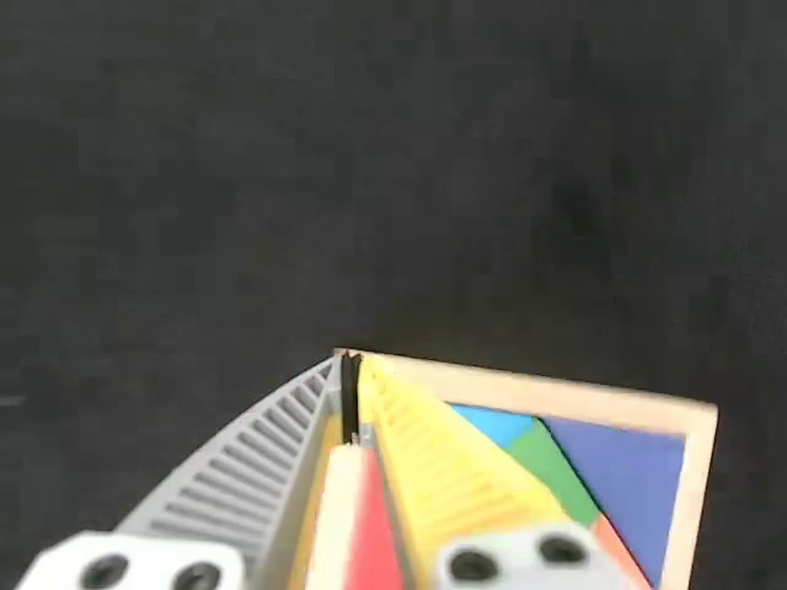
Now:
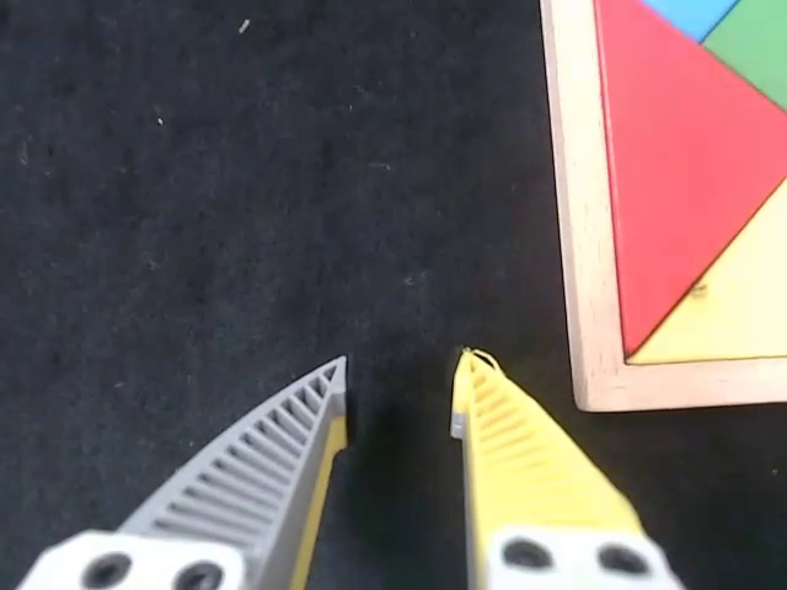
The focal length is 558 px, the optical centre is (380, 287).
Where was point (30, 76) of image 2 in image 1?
out of view
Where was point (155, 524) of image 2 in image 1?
on the gripper
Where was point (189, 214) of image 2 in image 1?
out of view
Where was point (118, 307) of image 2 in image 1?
out of view
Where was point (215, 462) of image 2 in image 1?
on the gripper
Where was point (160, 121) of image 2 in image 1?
out of view
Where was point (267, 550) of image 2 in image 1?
on the gripper
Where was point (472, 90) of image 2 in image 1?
hidden
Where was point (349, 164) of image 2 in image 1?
hidden
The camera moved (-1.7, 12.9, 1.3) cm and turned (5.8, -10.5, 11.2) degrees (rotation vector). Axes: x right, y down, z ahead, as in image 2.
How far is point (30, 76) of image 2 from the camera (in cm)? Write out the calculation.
Same point in image 1: out of view, so can't triangulate
Depth by eye ≈ 14.9 cm
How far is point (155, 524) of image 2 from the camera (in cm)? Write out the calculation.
Same point in image 1: it moves with the camera, so can't triangulate
Depth by eye ≈ 8.0 cm
